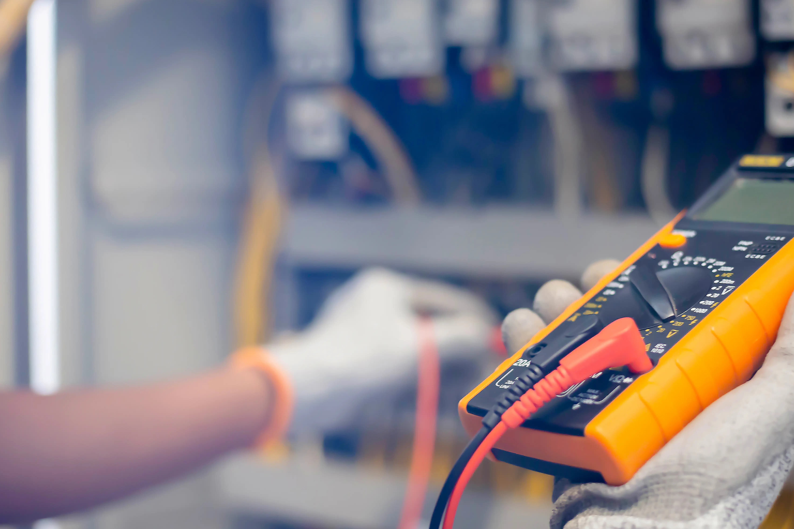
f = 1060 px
Taking its longest dimension, the multimeter rotary dial measures about 2 in.
The estimated length of the red test lead plug @ <585, 367> is 2 in.
The camera sees the multimeter rotary dial at a depth of 15 in.
